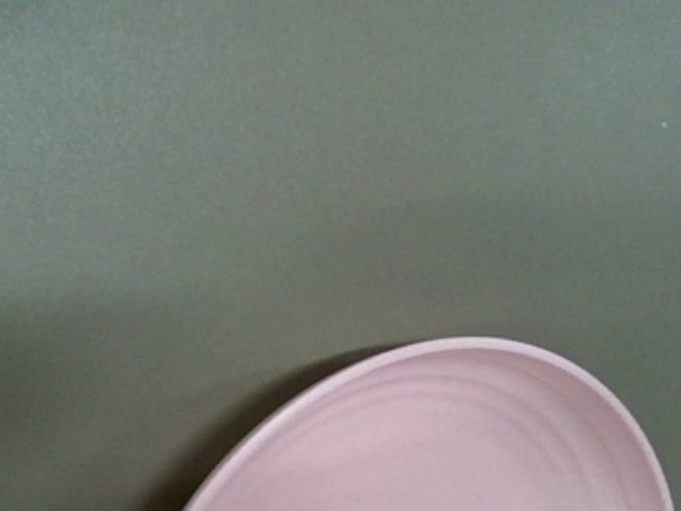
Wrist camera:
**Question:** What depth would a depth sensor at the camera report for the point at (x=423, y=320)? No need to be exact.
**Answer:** 24 cm.

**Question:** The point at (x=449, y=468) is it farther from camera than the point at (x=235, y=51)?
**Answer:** Yes.

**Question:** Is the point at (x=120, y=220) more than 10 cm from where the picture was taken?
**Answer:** Yes.

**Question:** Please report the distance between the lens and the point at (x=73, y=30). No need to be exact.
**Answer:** 18 cm.

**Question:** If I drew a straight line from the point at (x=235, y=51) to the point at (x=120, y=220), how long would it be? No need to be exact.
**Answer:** 5 cm.

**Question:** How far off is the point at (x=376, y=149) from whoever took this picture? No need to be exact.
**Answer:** 23 cm.

